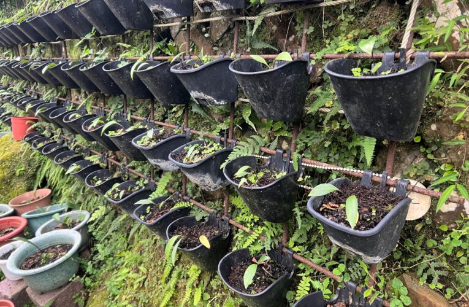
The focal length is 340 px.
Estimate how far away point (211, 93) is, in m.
0.874
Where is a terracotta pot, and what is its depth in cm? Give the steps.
Location: (32, 204)
Endpoints: (10, 206), (49, 194)
Span in the image = sqrt((49 - 10)^2 + (206 - 194)^2) = 41 px
Real span ≈ 24.0 cm
Distance = focal length * real span / span in the image = 340 * 24.0 / 41 = 199.0 cm
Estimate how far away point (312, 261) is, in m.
0.861
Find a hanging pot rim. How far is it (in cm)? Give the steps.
Location: (373, 77)
Endpoints: (325, 72), (436, 62)
Span in the image = sqrt((436 - 325)^2 + (72 - 62)^2) = 111 px
Real span ≈ 17.6 cm
Distance = focal length * real span / span in the image = 340 * 17.6 / 111 = 53.9 cm
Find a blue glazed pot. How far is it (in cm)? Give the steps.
Location: (49, 270)
Endpoints: (19, 275), (81, 242)
Span in the image = sqrt((81 - 19)^2 + (275 - 242)^2) = 70 px
Real span ≈ 29.5 cm
Distance = focal length * real span / span in the image = 340 * 29.5 / 70 = 143.3 cm
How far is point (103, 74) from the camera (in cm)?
128.0
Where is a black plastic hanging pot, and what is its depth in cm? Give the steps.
Location: (383, 96)
Endpoints: (338, 96), (425, 96)
Span in the image = 425 - 338 = 87 px
Real span ≈ 14.9 cm
Distance = focal length * real span / span in the image = 340 * 14.9 / 87 = 58.2 cm
